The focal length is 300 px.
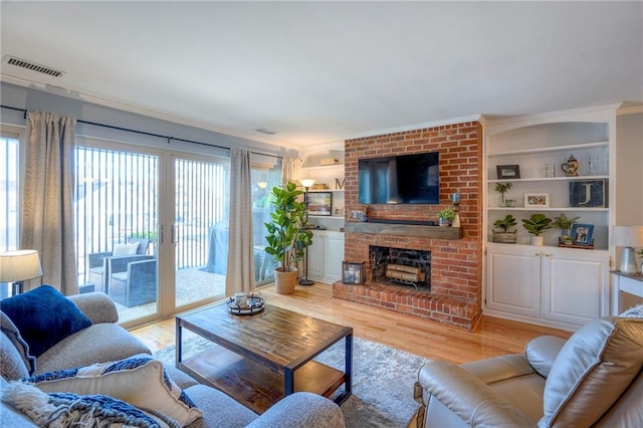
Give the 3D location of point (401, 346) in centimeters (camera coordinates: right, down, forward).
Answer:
(77, 127, 285)

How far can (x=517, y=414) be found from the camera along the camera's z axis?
1.14 meters

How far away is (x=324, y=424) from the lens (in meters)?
1.05

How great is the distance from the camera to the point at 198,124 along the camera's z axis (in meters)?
3.72

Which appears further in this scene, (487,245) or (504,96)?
(487,245)

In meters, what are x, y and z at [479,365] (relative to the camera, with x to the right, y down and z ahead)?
(0.88, 0.84, 1.66)

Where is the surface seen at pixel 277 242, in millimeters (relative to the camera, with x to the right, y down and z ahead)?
(-683, 448, 4637)

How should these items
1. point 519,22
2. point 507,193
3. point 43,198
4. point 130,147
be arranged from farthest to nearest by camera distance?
point 507,193 > point 130,147 > point 43,198 > point 519,22

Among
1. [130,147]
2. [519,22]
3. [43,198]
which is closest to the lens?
[519,22]

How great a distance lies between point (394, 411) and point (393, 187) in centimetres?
264

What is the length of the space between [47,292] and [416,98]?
129 inches

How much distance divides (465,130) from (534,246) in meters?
1.54

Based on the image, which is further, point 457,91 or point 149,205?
point 149,205

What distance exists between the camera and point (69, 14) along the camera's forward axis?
1622 millimetres

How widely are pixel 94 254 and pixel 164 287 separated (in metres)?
0.81

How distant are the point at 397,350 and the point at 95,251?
3128 mm

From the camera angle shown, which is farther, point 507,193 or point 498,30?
point 507,193

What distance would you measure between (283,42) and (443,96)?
167cm

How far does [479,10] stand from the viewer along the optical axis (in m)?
1.57

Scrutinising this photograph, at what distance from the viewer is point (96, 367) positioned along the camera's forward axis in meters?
1.02

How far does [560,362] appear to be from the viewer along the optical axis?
1.12m

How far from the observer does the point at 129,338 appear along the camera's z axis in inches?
74.4

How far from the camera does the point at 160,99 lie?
9.57 feet
